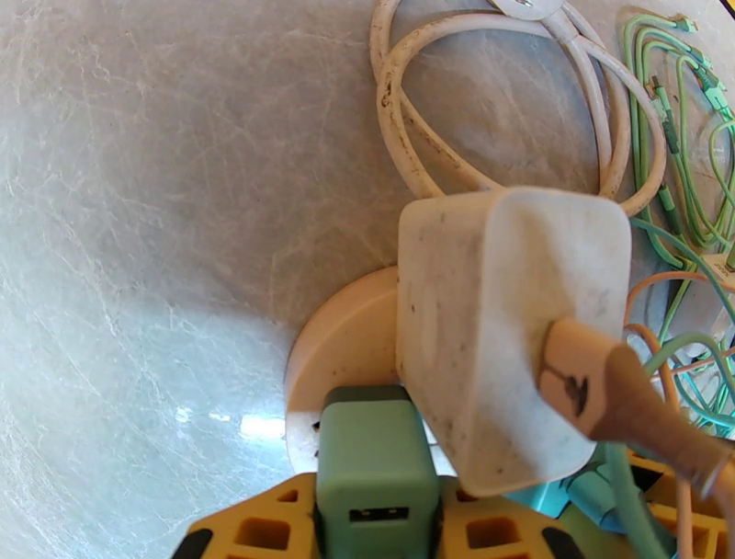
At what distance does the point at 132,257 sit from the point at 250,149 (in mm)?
57

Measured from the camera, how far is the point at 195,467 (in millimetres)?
141

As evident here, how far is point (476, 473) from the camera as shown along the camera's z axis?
60 millimetres

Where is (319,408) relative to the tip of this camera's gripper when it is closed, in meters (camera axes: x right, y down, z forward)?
(-0.018, -0.014, 0.022)

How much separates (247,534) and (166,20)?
16.4cm

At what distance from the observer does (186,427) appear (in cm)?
13.6

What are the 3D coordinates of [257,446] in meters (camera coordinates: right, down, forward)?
(-0.046, 0.061, 0.143)

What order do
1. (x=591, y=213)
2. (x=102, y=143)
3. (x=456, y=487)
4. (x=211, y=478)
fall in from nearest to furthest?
(x=591, y=213), (x=456, y=487), (x=102, y=143), (x=211, y=478)

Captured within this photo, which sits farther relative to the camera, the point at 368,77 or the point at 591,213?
the point at 368,77

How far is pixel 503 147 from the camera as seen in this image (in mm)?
134

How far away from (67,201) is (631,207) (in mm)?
232

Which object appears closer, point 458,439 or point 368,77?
point 458,439

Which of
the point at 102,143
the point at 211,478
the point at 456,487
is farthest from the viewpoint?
the point at 211,478

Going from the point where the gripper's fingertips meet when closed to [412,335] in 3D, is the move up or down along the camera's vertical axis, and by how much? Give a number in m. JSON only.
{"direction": "up", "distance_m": 0.039}

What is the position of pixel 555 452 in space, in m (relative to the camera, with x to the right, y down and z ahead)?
(0.035, 0.029, 0.061)

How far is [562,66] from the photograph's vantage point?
0.426 ft

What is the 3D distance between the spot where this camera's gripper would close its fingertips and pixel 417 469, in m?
0.025

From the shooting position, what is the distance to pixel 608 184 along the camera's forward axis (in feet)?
0.464

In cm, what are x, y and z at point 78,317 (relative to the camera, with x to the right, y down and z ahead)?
(-11.5, 0.9, 11.8)

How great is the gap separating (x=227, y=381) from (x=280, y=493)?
69mm

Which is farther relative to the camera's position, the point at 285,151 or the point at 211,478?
the point at 211,478

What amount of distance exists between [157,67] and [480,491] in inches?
6.25

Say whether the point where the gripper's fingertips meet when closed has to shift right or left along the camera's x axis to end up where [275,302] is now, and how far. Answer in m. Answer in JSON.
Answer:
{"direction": "left", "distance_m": 0.035}

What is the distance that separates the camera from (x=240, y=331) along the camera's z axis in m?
0.132

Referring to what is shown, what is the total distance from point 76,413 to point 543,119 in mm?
237

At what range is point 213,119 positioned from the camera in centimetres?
11.4

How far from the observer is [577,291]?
56 millimetres
